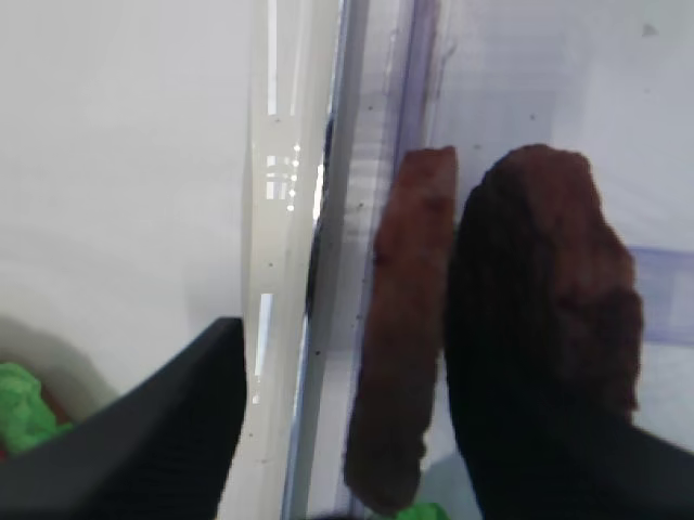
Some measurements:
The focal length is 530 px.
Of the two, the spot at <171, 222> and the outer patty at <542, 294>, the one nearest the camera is the outer patty at <542, 294>.
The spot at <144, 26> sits one hundred sixty-eight millimetres from the camera.
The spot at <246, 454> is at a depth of one hundred ninety-six millimetres.
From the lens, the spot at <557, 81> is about one hundred seventy-six millimetres away.
